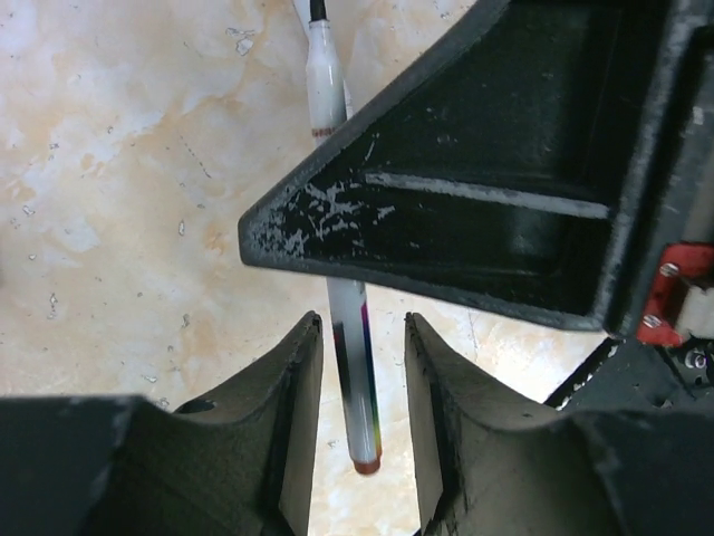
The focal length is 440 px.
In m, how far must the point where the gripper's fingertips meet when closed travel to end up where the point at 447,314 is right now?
0.107

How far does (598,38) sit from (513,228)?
38mm

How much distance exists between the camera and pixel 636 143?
0.234 ft

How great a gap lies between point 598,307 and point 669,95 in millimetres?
38

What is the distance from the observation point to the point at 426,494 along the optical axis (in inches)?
3.60

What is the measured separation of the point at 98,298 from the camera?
0.189 meters

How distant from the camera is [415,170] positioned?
0.310 ft

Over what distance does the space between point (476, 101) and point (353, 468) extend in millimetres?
213

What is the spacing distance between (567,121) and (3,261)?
210mm

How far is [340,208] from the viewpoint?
10.1cm

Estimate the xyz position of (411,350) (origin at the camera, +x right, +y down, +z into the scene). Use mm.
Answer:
(14, 23, 123)

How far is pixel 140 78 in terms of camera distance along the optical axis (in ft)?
0.597

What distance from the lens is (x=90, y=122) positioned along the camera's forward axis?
17.9cm

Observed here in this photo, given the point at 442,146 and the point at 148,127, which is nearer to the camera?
the point at 442,146

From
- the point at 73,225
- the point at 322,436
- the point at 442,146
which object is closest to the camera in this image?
the point at 442,146

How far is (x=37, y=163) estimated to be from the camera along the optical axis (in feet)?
0.574

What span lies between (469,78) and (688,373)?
317 mm

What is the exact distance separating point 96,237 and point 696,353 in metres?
0.371

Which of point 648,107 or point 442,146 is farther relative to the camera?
point 442,146

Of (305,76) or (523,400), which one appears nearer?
(523,400)

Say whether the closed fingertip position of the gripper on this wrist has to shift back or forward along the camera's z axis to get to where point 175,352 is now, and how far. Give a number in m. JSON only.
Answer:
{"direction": "forward", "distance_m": 0.054}

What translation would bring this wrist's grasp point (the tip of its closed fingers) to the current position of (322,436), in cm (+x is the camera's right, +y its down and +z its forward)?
(-2.2, 7.0, 8.4)

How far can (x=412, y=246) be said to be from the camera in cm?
10.2

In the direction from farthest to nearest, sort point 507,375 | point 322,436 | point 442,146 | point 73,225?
point 507,375 → point 322,436 → point 73,225 → point 442,146

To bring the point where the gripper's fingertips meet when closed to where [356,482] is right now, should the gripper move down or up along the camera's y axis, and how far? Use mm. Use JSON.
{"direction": "down", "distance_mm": 101}

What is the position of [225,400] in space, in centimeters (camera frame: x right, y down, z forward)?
(-2.4, 2.3, 7.8)

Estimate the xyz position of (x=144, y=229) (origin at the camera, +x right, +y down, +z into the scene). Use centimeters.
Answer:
(-9.6, -1.7, 19.1)
